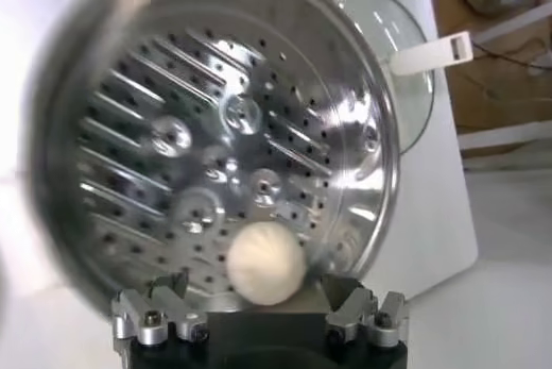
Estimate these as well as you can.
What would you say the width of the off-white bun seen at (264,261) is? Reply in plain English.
Roughly 0.072 m.
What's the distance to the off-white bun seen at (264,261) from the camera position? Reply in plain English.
Roughly 0.315 m from the viewpoint.
